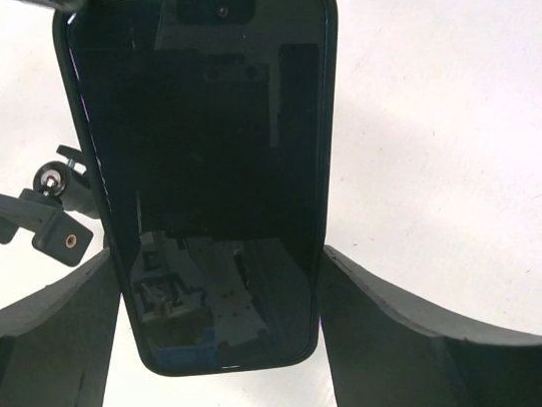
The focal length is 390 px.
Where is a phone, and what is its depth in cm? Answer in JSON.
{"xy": [197, 72], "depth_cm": 10.7}
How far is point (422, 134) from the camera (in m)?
0.383
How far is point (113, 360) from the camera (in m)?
0.379
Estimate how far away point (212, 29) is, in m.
0.102
